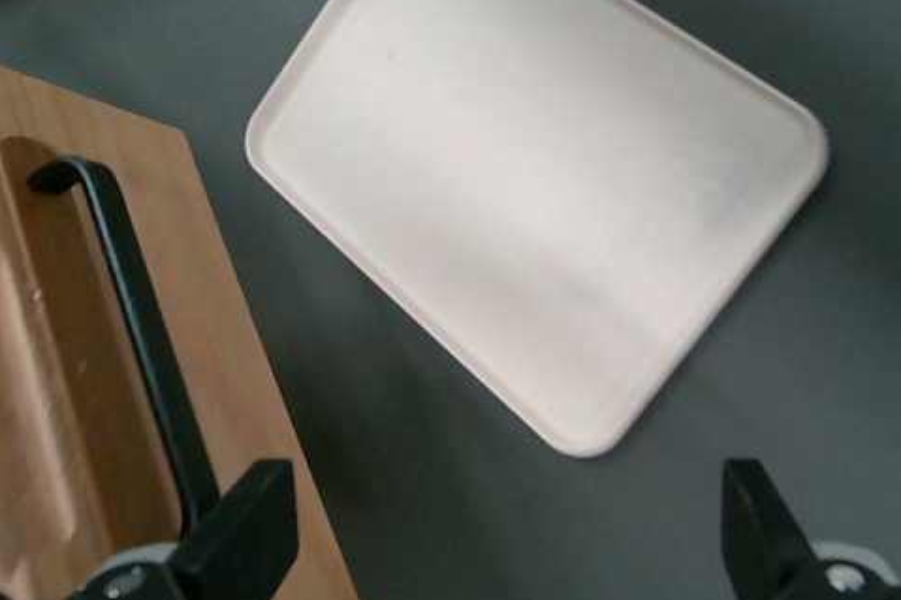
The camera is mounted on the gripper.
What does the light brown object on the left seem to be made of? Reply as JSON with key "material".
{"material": "wood"}
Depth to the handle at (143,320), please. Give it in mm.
about 278 millimeters
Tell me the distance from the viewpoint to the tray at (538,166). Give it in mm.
about 513 millimeters
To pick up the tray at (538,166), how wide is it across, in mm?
about 274 millimeters
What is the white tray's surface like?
Plain and mostly smooth
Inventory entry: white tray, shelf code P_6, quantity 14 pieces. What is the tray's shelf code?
The tray's shelf code is P_6.
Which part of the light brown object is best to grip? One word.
Handle
